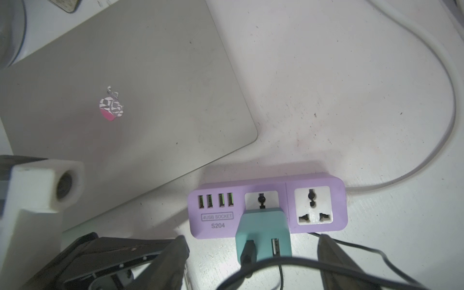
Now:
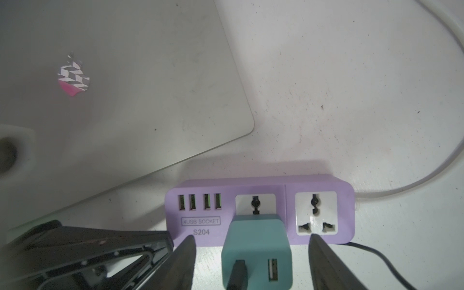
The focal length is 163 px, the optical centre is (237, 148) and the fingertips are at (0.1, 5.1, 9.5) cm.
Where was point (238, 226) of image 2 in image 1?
[247, 218]
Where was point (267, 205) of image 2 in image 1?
[271, 200]
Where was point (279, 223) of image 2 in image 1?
[281, 213]
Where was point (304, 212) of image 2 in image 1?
[303, 205]
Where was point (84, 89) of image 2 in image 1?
[120, 114]
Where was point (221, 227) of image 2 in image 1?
[233, 221]
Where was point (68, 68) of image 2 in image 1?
[107, 99]
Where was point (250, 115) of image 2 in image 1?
[254, 126]
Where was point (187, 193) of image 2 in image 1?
[205, 193]
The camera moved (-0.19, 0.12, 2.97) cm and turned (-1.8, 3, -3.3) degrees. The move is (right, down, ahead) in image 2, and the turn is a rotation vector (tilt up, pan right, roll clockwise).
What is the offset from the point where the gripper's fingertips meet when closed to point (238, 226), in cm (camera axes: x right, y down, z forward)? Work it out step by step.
In image 1: (247, 218)
Lens distortion: small
With the camera's turn undone = (247, 218) rotated by (1.8, -3, 3.3) degrees = (235, 212)
Shift in y = 212 - 226 = -14 px
Pixels from centre = 212 - 148 = 64 px
Depth = (focal length × move down - pixels from centre × move ahead) / shift = (163 × 0.12 - 64 × 2.97) / (-14) = (19.56 - 190.08) / (-14) = -170.52 / (-14) = 12.2 cm
Right of the camera ≈ 0.0 cm
Down from the camera ≈ 5.4 cm
From the fingertips = (right, down, depth) - fingertips = (0.0, 5.4, 12.2) - (0.1, 5.1, 9.5) = (-0.1, 0.3, 2.7) cm
Is that point where the fingertips would close? no
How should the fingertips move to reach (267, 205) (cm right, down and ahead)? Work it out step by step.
In image 1: (271, 200)
Lens distortion: small
With the camera's turn undone = (271, 200) rotated by (1.8, -3, 3.3) degrees = (259, 196)
Shift in y = 196 - 205 = -9 px, too small to triangulate
Estimated depth ≈ 12.7 cm
Right of the camera ≈ 2.3 cm
Down from the camera ≈ 4.1 cm
From the fingertips = (right, down, depth) - fingertips = (2.3, 4.1, 12.7) - (0.1, 5.1, 9.5) = (2.2, -1.0, 3.2) cm
Is that point where the fingertips would close? no
